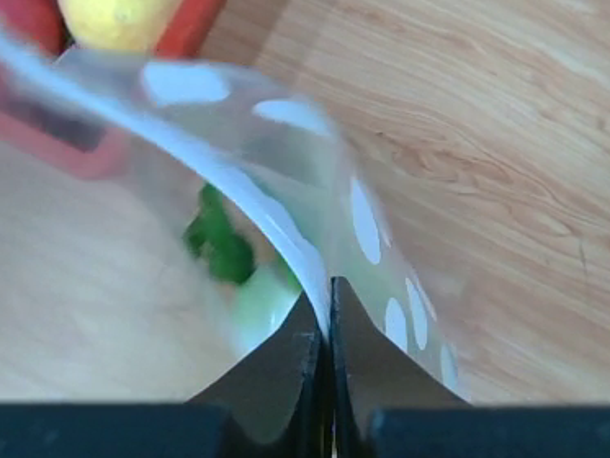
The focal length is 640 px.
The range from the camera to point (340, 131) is 42.6 centimetres.
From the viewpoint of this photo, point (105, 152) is 34.9 centimetres away.
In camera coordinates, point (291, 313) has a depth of 11.7 centimetres.
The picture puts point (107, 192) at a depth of 42.2 centimetres.
